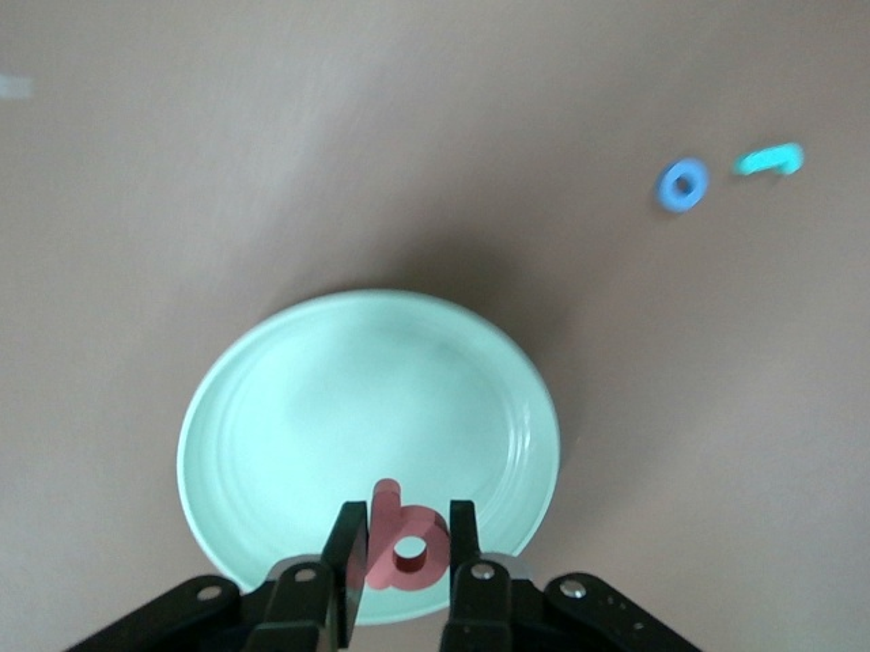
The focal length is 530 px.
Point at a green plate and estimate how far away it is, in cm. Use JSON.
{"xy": [351, 390], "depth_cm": 28.3}
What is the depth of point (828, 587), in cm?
38.3
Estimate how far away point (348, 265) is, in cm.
26.7
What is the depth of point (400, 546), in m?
0.158
